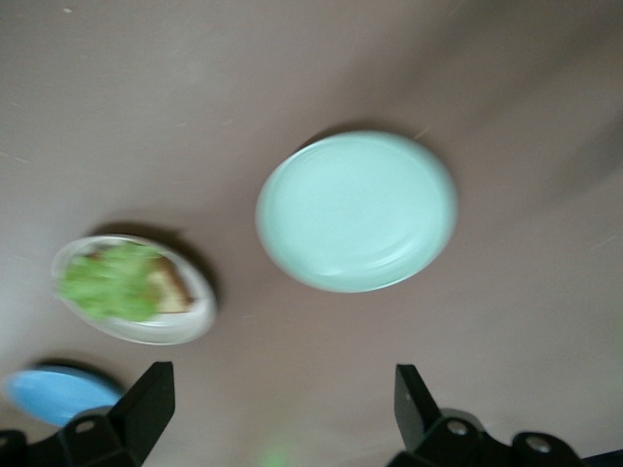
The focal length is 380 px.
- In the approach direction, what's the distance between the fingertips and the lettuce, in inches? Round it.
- around 11 inches
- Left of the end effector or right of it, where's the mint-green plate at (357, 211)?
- right
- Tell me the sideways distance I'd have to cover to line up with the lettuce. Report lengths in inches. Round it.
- left by 9 inches
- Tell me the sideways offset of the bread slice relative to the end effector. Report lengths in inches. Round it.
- left by 7 inches
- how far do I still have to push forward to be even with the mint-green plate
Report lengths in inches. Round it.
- around 10 inches
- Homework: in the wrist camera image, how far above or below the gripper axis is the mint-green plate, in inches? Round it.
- up by 2 inches
